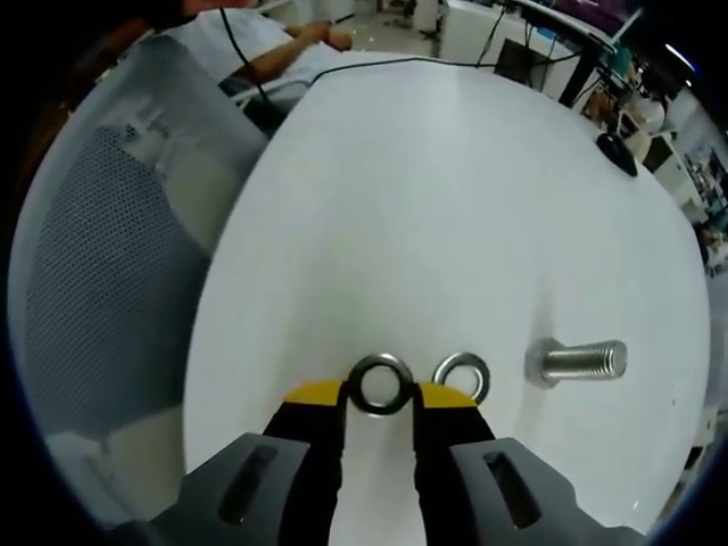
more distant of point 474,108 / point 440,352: Point 474,108
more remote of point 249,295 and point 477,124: Point 477,124
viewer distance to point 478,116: 18.8 cm
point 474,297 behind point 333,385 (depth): 3.8 cm
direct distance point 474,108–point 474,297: 20.7 cm
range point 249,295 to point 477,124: 24.4 cm
